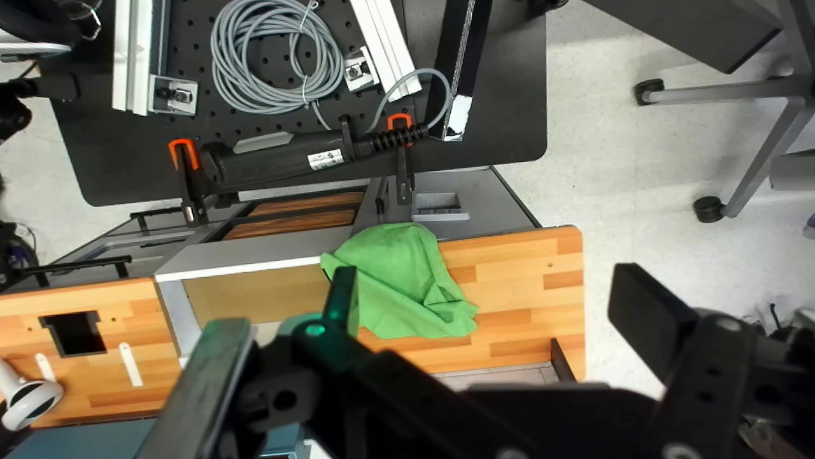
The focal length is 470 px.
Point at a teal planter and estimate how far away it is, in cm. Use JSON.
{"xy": [88, 440], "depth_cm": 83.6}
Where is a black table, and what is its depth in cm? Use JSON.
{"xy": [503, 128], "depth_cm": 56.5}
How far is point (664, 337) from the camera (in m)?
0.129
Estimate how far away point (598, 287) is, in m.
1.388
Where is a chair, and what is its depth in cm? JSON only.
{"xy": [719, 94], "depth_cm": 103.7}
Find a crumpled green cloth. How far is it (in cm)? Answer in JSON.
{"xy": [398, 275], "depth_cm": 74.7}
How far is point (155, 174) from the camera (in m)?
0.605
